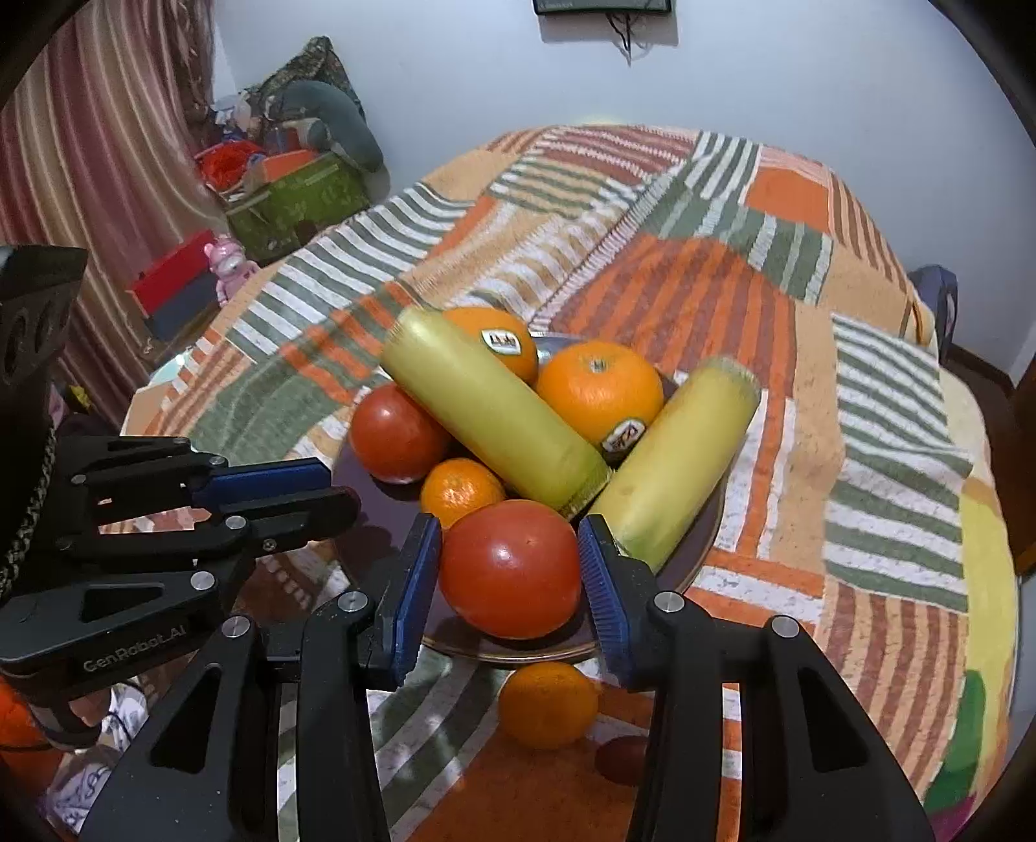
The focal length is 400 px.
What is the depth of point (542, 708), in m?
0.106
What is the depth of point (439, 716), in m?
0.125
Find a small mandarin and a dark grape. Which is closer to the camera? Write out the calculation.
Small mandarin: pixel (461, 491), depth ≈ 15.9 cm
Dark grape: pixel (622, 760), depth ≈ 9.6 cm
Compare the depths: 9.6 < 15.9
Closer: dark grape
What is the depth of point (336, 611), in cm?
7.2
